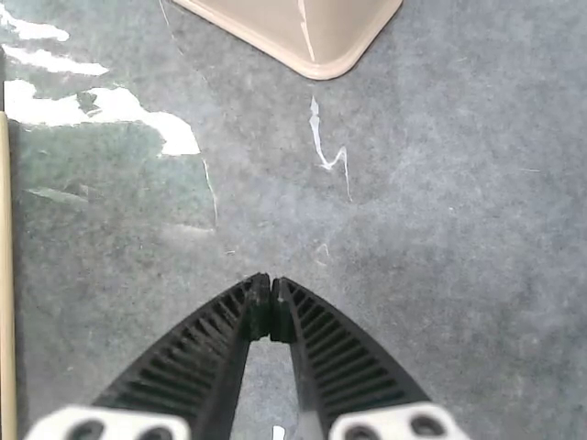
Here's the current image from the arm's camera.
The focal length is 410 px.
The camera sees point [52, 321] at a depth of 19.1 cm.
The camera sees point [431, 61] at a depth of 20.2 cm.
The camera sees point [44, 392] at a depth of 18.2 cm.
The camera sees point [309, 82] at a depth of 20.8 cm.
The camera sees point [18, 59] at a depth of 24.1 cm.
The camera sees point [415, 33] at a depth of 20.8 cm.
